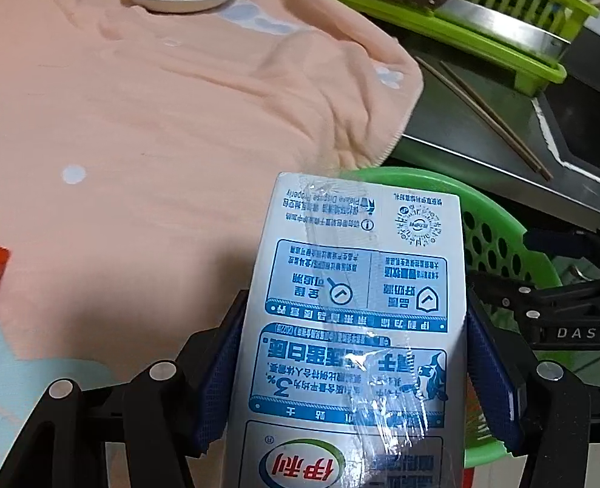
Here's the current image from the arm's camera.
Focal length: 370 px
(1) From this vantage point, how far off is the spot at pixel column 363, row 331?
Solution: 3.9 inches
(2) Please tell me the depth of the spot at pixel column 157, row 383 as seen from the camera.
Solution: 3.1 inches
(3) Pick the nearer of the spot at pixel column 394, row 101 and the spot at pixel column 141, row 167.
Solution: The spot at pixel column 141, row 167
(4) Tell me which of the spot at pixel column 129, row 414 and the spot at pixel column 278, row 179 sits nearer to the lens.
Solution: The spot at pixel column 129, row 414
(5) Would you say the spot at pixel column 559, row 218 lies more than 8 inches from where the camera is? (Y/N)
Solution: Y
(6) How far does the spot at pixel column 559, row 218 sit from the spot at pixel column 363, row 331?
Solution: 15.1 inches
